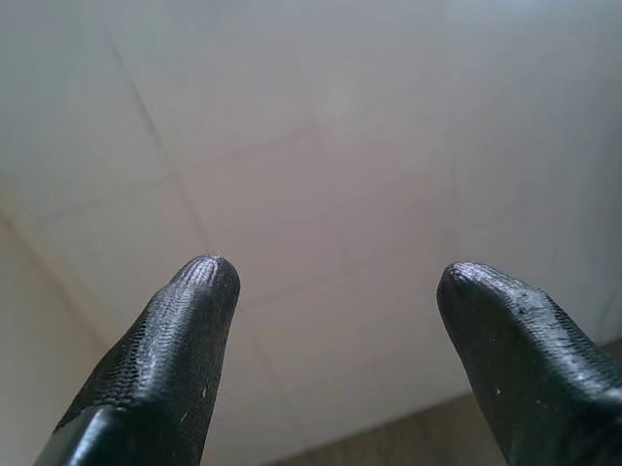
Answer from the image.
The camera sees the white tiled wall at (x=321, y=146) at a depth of 0.530 metres.
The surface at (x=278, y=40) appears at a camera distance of 0.457 metres.
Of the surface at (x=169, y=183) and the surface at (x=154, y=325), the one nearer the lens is the surface at (x=154, y=325).
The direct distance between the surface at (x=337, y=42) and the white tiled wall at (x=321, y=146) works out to 0.128 metres.
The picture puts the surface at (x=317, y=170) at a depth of 0.545 metres.
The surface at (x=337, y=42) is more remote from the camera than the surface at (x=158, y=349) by 0.411 metres.
